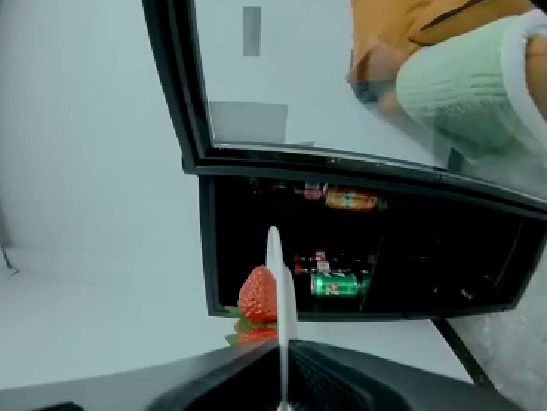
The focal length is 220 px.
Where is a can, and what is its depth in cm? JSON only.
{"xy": [334, 285], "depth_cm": 55.7}
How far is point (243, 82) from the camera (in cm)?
25.2
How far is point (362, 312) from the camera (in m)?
0.534
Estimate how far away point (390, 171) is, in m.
0.356
